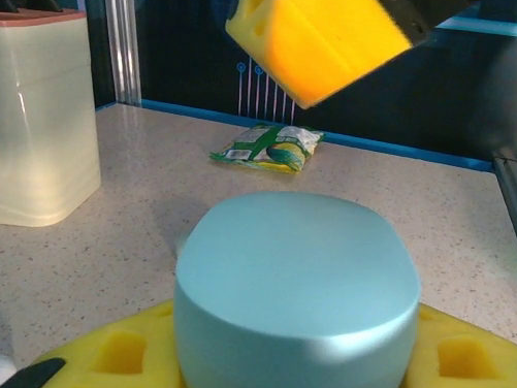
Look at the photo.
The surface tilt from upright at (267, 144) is 80 degrees.
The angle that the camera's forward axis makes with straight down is 61 degrees.
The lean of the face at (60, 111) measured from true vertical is 3 degrees.
